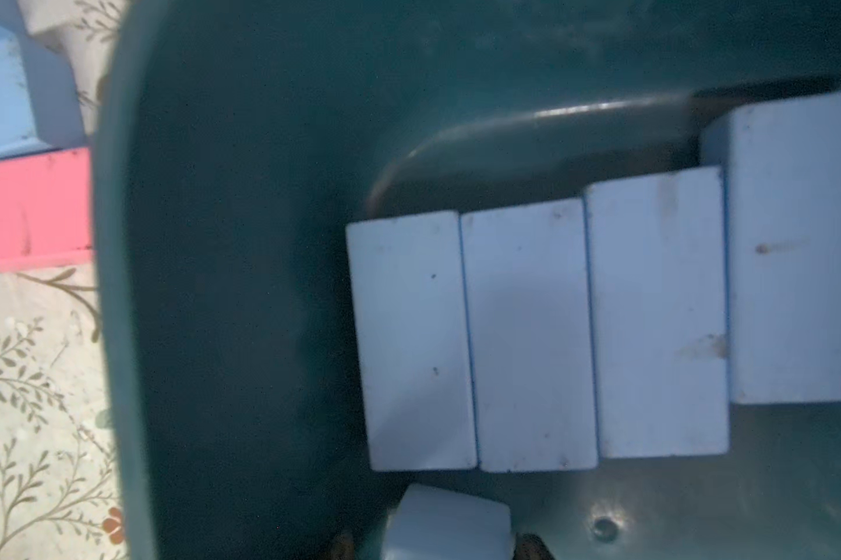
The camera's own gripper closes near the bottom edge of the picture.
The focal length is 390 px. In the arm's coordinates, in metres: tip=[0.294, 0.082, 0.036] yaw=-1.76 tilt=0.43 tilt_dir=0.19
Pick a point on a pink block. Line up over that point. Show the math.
Pink block: pixel (13, 216)
Spot straight below the gripper: (436, 559)
Error right in the image ≈ -0.132 m
Error up in the image ≈ 0.082 m
Image right, in the arm's axes = (cos(yaw), sin(yaw)) = (cos(-1.76), sin(-1.76)) = (-0.188, -0.982)
Image up, in the arm's axes = (-sin(yaw), cos(yaw)) = (0.982, -0.188)
Move = error right × image right + error up × image up = -0.132 × (-0.188, -0.982) + 0.082 × (0.982, -0.188) = (0.105, 0.114) m
New position = tip + move = (0.294, 0.082) + (0.105, 0.114) = (0.399, 0.196) m
Distance to move = √(0.105² + 0.114²) = 0.155 m
Already lined up (within 0.02 m)? 0.155 ≥ 0.02, so no
